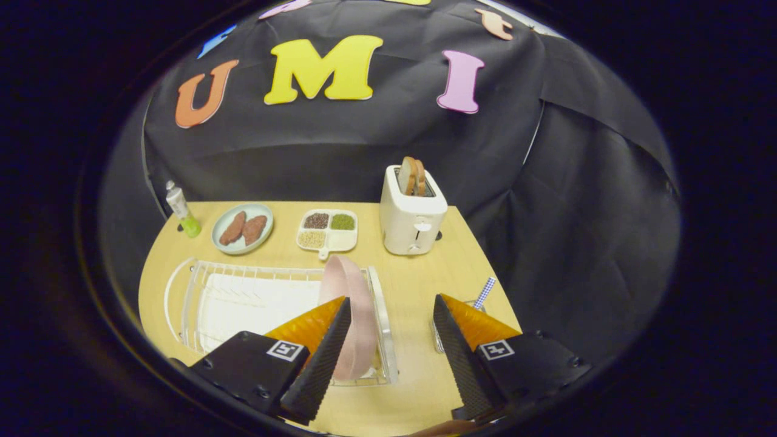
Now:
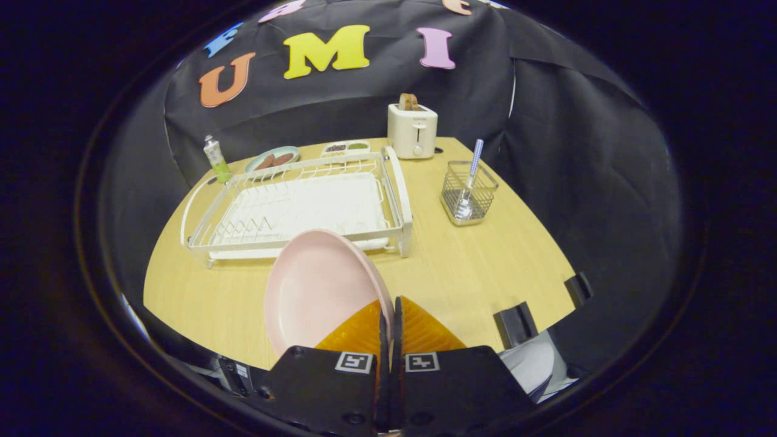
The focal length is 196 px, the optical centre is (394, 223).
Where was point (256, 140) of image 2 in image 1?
[230, 179]
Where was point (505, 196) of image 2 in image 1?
[496, 302]
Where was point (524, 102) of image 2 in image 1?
[541, 158]
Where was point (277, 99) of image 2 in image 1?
[255, 131]
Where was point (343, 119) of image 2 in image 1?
[329, 170]
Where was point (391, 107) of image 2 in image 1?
[390, 174]
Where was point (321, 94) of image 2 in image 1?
[307, 132]
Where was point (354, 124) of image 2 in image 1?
[342, 178]
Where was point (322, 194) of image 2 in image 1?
[300, 302]
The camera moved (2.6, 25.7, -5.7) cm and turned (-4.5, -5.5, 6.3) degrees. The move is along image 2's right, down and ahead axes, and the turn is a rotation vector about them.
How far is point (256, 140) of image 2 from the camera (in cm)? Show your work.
In image 1: (230, 179)
Lens distortion: too large to triangulate
Depth by eye ≈ 61.9 cm
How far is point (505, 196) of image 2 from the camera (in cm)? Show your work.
In image 1: (496, 302)
Lens distortion: too large to triangulate
Depth by eye ≈ 46.5 cm
